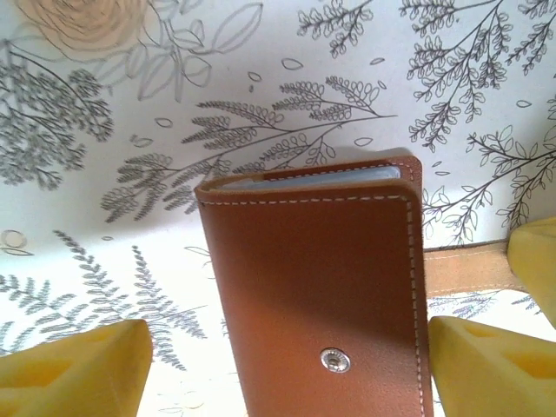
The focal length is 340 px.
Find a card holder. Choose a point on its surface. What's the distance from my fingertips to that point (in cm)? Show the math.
Where the fingertips would meet: pixel (287, 332), depth ≈ 9.4 cm
Card holder: pixel (313, 261), depth ≈ 8.4 cm
Ahead = object depth - fingertip depth = 8.4 - 9.4 = -1.0 cm
Right of the fingertips ≈ 0.6 cm
Down from the fingertips ≈ -2.1 cm
Total distance = √(ahead² + right² + down²) = √((-1.0)² + 0.6² + (-2.1)²) = 2.4 cm
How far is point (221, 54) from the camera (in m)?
0.111
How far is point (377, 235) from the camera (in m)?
0.076
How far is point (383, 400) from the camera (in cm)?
9.1
